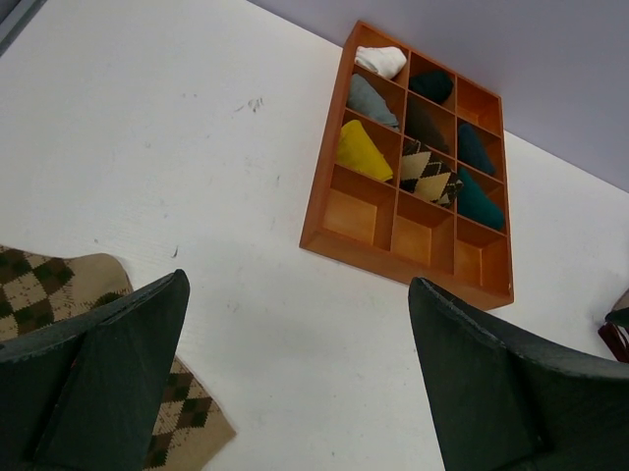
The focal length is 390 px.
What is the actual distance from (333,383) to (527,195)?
0.454m

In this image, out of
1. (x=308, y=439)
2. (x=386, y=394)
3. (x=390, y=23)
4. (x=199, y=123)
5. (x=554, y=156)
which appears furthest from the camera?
(x=554, y=156)

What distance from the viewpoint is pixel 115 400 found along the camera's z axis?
0.311 feet

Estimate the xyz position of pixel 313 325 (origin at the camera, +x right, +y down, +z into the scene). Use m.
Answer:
(0.000, 0.090, 0.398)

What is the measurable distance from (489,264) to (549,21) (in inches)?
13.12

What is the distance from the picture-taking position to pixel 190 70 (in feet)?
1.507

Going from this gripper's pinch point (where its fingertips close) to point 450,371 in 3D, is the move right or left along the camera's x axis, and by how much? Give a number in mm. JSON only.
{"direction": "right", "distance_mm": 44}

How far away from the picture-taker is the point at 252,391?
13.86 inches

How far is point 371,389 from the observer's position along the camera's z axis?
39.6cm

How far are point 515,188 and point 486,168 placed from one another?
11.2 centimetres

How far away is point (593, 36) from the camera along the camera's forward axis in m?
0.511

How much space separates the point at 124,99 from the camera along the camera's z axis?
1.351 feet

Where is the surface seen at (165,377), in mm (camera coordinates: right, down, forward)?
(-49, 47, 128)

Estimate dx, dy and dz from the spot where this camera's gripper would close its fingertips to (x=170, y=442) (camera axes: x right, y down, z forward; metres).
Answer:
(-0.109, 0.147, 0.157)

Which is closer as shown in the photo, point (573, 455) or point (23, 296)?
point (573, 455)

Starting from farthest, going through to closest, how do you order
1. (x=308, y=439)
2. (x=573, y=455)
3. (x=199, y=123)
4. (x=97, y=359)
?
1. (x=199, y=123)
2. (x=308, y=439)
3. (x=97, y=359)
4. (x=573, y=455)

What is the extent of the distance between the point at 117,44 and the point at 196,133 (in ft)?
0.457

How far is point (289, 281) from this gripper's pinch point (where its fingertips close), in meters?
0.259

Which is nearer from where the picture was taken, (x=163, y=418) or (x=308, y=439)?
(x=163, y=418)

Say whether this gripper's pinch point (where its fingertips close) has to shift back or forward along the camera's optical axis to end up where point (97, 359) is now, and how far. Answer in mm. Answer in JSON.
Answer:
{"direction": "back", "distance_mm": 62}

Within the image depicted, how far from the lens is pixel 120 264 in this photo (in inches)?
13.01

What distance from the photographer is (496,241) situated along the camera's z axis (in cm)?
50.1

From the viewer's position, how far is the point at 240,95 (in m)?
0.473

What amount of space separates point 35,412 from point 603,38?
0.691 meters

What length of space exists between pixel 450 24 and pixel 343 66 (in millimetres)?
162

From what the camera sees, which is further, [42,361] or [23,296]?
[23,296]

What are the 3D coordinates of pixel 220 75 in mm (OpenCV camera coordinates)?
(-114, -202, 474)
